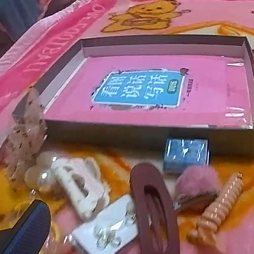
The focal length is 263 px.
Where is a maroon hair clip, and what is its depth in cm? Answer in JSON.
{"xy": [159, 231], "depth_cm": 20.1}
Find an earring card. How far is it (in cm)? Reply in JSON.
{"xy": [107, 231], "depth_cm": 20.3}
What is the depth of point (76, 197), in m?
0.216
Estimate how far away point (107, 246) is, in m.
0.192
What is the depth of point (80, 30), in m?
0.595
